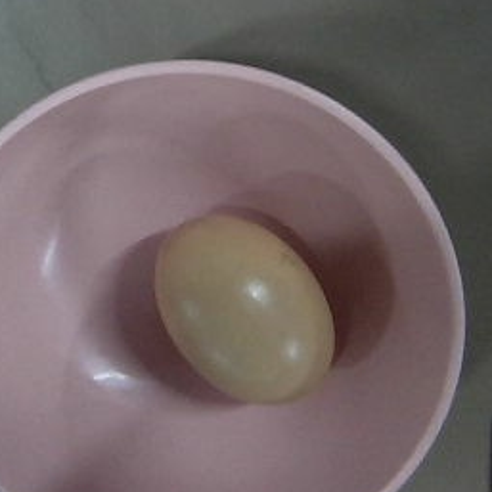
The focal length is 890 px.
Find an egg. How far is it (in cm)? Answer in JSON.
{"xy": [244, 309], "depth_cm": 23.9}
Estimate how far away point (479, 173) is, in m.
0.265
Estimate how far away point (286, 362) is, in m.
0.240
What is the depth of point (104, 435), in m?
0.257
